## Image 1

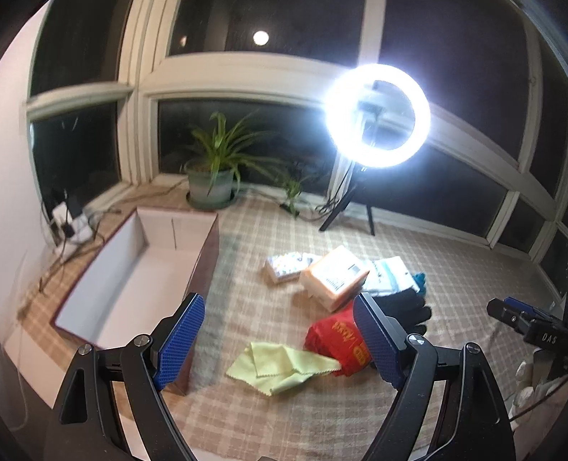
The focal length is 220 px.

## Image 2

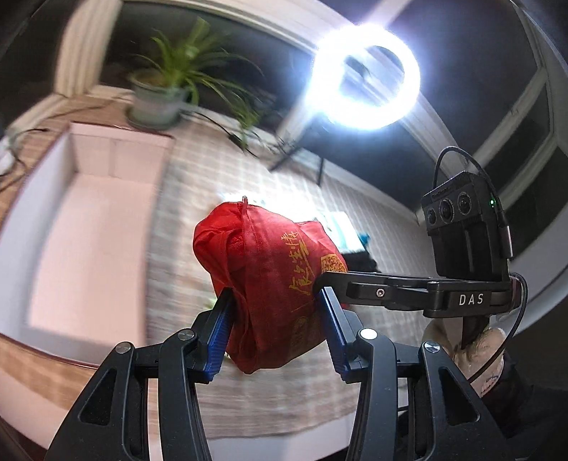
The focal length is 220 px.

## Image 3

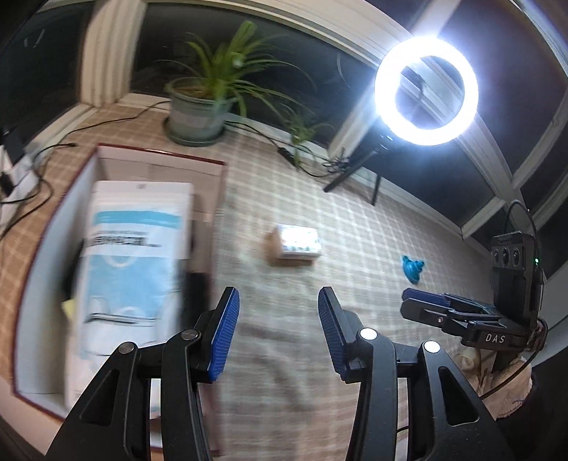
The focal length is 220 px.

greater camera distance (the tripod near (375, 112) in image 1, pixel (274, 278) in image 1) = The tripod near (375, 112) in image 1.
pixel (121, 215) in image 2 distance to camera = 26.3 centimeters.
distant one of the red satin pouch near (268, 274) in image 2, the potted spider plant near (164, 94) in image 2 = The potted spider plant.
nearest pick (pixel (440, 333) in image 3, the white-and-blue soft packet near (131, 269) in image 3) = The white-and-blue soft packet near (131, 269) in image 3.
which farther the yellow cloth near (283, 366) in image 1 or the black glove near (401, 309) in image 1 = The black glove.
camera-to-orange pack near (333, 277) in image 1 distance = 37.3 centimeters.
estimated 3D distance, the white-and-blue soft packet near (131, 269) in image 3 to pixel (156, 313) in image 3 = 4.6 centimeters.
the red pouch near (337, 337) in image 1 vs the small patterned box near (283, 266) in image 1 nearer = The red pouch.
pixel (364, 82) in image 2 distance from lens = 48.5 centimeters.
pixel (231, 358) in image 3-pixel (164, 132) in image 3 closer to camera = Pixel (231, 358) in image 3.
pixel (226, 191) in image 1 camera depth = 60.6 centimeters.
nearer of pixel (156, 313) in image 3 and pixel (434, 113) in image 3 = Pixel (156, 313) in image 3.
